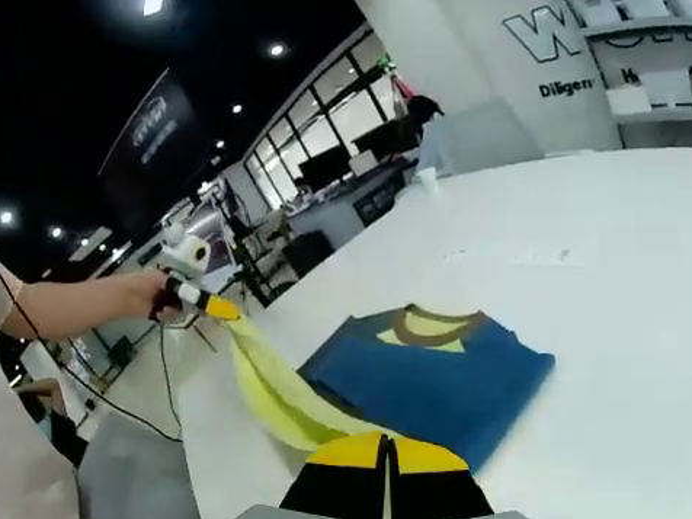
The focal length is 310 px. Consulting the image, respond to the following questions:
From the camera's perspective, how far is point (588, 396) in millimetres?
182

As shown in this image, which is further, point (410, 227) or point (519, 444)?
point (410, 227)

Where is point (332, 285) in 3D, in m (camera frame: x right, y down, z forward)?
(-0.033, 0.063, 0.739)

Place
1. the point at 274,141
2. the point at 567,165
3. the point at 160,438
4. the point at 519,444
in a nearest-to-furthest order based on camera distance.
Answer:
the point at 519,444 → the point at 160,438 → the point at 567,165 → the point at 274,141

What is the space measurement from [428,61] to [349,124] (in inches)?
86.86

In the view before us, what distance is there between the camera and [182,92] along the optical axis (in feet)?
2.191

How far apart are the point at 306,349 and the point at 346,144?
4491 mm

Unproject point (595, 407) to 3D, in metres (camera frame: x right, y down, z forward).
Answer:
(0.203, 0.117, 0.168)

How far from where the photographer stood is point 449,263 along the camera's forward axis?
528mm

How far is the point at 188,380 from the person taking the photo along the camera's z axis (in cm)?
71.6

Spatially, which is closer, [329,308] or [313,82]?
[329,308]

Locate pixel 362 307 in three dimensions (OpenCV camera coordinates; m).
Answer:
(0.030, 0.087, 0.555)

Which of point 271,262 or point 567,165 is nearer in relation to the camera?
point 567,165

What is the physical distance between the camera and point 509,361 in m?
0.266

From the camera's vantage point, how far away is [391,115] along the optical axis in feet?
12.184

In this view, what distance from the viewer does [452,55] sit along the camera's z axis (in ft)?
6.701

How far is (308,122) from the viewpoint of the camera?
15.879 ft

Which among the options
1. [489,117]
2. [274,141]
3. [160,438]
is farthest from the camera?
[274,141]

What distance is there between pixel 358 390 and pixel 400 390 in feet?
0.200

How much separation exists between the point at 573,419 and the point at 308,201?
296.2 cm

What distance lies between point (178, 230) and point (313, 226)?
99.46 inches

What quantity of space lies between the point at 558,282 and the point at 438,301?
0.181 m

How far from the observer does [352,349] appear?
43.2 cm
